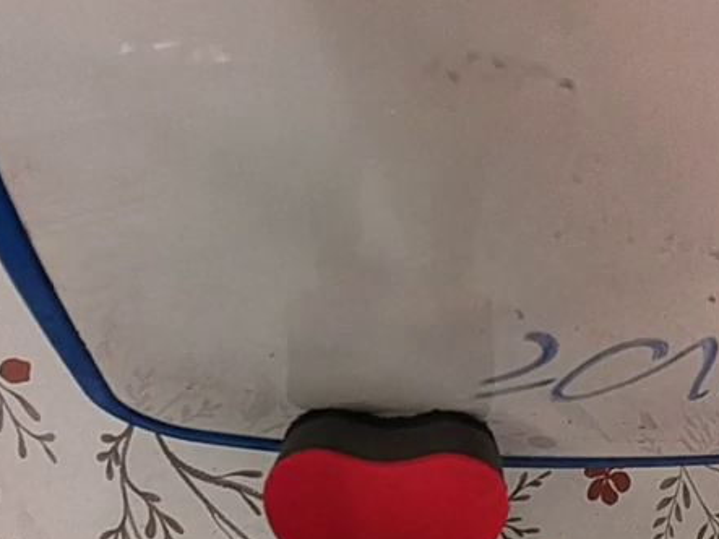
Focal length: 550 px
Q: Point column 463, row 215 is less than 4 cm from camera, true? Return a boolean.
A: False
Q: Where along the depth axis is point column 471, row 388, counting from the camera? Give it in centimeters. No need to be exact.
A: 8
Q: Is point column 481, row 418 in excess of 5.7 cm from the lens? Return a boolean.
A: True
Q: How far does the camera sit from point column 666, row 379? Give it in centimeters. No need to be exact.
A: 8
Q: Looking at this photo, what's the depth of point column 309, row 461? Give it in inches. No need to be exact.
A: 3
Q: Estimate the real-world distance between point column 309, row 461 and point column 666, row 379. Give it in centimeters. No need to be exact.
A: 6
